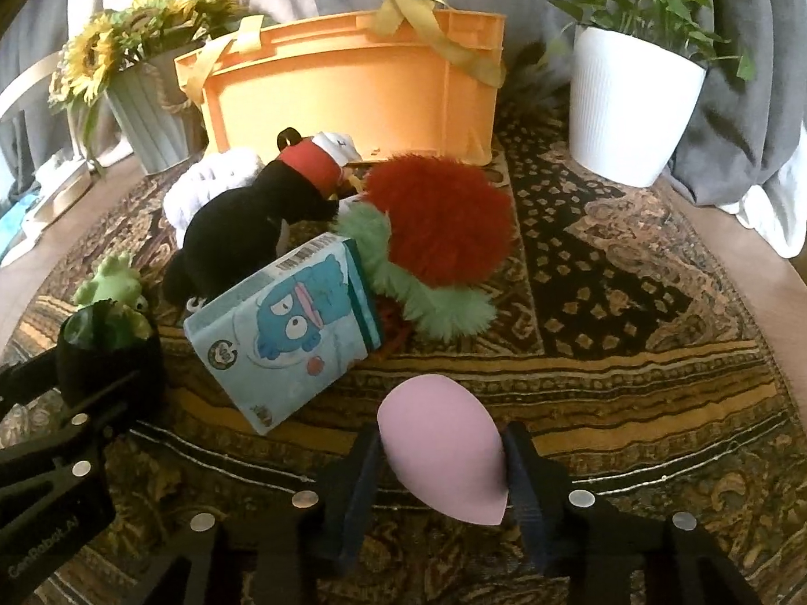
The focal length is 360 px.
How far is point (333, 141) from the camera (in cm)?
17.4
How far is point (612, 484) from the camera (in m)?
0.126
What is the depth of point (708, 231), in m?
0.272
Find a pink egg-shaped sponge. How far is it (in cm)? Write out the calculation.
Position in the image: (442, 444)
Edge pixels: (399, 480), (496, 428)
Size in the image = sqrt((496 - 399)^2 + (480 - 428)^2) = 110 px
Real size: about 3.5 cm
Depth = focal length * real size / size in the image = 360 * 3.5 / 110 = 11.5 cm
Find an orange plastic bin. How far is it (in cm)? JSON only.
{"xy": [313, 75], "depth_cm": 21.7}
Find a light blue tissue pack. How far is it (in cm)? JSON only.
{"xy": [294, 327], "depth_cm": 12.1}
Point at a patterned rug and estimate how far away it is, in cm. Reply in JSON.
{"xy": [622, 345], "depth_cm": 17.3}
